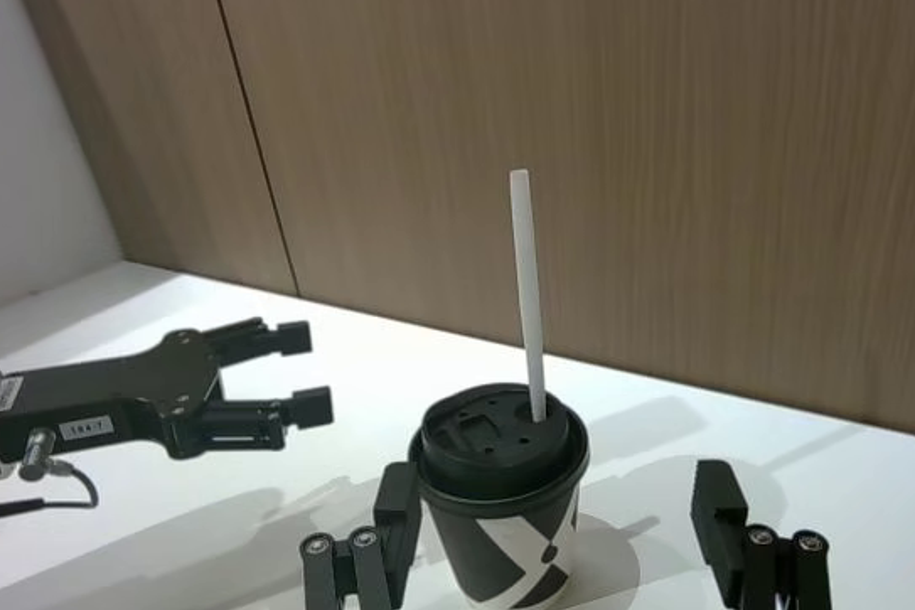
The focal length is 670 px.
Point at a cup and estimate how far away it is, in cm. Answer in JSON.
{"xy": [499, 474], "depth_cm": 29.7}
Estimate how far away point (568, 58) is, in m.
0.45
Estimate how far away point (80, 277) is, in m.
0.88
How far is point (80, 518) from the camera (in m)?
0.45
